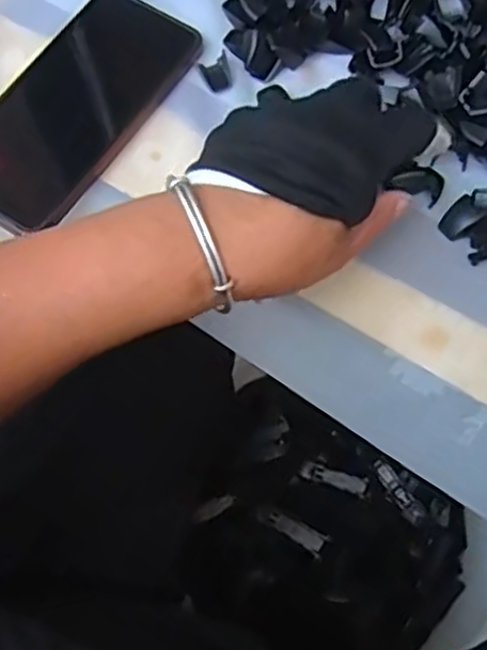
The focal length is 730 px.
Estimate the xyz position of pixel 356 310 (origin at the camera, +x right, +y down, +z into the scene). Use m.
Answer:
(0.059, -0.008, 0.382)

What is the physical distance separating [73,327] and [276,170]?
11.2cm

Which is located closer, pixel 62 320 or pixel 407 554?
pixel 62 320

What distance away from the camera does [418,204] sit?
0.406 m

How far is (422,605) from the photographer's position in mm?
612

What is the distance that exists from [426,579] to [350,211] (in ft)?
1.335

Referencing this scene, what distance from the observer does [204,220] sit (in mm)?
311

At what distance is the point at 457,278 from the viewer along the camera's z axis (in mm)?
390

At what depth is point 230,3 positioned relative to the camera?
1.490 ft

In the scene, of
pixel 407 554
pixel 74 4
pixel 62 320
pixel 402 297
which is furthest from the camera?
pixel 407 554

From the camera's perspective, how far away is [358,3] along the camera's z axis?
438 mm

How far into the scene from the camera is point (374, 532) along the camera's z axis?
600 millimetres

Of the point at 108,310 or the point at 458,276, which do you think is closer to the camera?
the point at 108,310

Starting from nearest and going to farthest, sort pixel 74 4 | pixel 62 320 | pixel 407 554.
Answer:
pixel 62 320 → pixel 74 4 → pixel 407 554

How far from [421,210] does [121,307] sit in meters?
0.191

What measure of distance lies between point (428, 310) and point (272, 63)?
176mm

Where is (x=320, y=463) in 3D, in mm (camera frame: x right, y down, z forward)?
(66, 118, 617)

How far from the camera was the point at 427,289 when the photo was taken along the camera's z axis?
38.7 centimetres

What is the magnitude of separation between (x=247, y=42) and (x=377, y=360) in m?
0.205

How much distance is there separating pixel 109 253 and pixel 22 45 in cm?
21.8

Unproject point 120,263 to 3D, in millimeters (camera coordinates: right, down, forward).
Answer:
(-51, -26, 304)

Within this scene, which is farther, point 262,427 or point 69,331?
point 262,427

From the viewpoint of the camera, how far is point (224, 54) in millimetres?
438
